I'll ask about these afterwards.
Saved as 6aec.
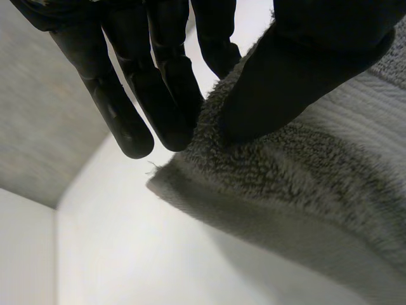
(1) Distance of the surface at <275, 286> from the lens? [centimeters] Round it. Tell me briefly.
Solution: Maybe 18 cm.
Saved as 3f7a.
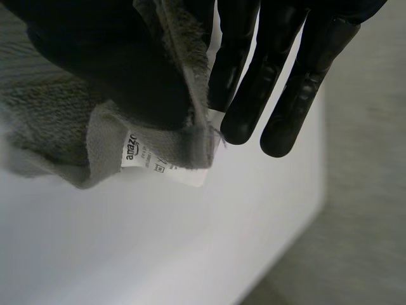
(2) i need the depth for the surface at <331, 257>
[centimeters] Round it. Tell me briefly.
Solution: 67 cm, roughly.
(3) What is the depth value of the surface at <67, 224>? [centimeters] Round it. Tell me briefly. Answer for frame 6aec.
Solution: 52 cm, roughly.
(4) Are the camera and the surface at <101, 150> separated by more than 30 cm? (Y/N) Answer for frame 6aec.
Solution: Y
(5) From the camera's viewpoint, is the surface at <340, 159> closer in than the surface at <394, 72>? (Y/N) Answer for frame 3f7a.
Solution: N
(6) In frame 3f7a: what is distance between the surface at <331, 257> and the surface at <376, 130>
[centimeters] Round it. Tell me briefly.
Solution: Somewhere around 36 cm.
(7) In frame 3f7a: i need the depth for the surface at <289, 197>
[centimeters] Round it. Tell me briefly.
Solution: 49 cm.
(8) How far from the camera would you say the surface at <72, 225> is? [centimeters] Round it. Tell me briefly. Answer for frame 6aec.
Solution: Around 49 cm.
